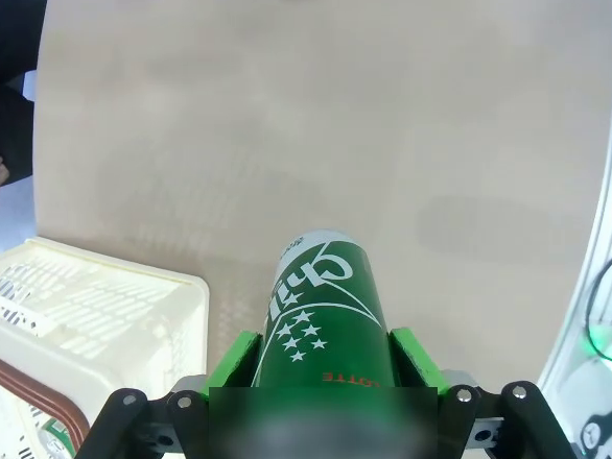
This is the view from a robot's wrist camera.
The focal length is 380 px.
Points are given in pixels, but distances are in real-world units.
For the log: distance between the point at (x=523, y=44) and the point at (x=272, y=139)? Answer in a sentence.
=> The distance is about 0.23 meters.
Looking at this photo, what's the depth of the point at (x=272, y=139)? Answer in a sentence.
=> The camera is 0.31 meters from the point at (x=272, y=139).
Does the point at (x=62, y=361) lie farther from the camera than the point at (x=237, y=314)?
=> No.
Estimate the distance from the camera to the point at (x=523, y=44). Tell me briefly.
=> Estimated at 0.26 meters.
